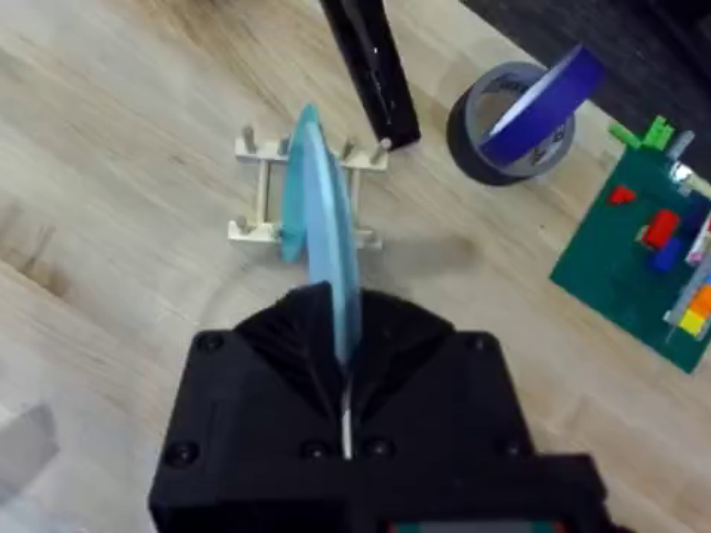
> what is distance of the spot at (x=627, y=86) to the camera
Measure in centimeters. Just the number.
143.8
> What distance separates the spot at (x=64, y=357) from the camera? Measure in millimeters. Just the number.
424
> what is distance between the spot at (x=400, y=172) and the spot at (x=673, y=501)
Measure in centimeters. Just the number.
38.3
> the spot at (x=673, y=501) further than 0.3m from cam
Yes
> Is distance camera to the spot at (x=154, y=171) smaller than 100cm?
Yes
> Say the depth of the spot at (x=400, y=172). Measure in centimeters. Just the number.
46.8
